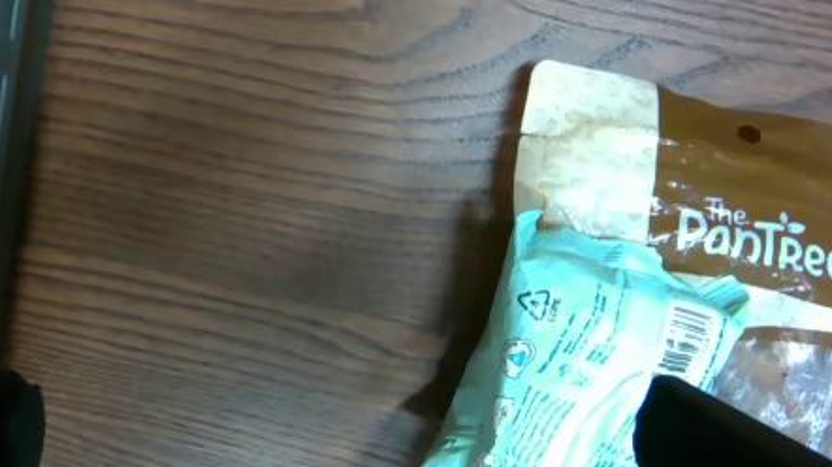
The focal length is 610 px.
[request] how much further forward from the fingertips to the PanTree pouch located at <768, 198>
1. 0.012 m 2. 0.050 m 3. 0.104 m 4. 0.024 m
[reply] 3.
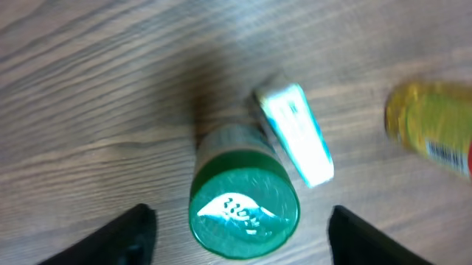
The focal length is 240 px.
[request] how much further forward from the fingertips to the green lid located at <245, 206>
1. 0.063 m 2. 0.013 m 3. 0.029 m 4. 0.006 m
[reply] 3.
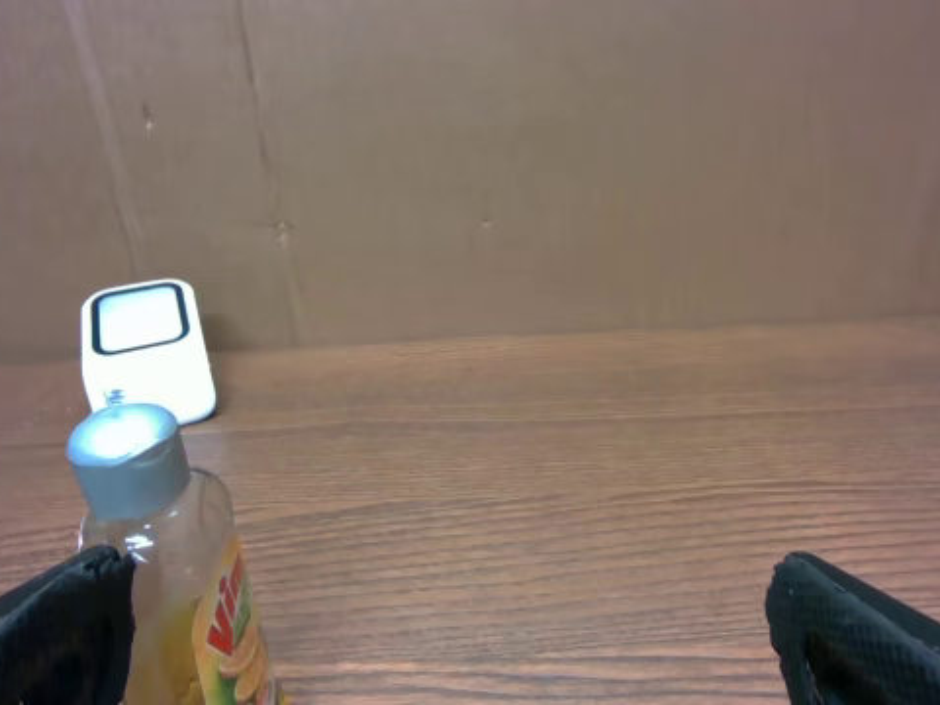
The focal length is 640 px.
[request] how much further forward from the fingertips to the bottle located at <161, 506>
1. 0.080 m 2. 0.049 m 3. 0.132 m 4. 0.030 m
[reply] 1.
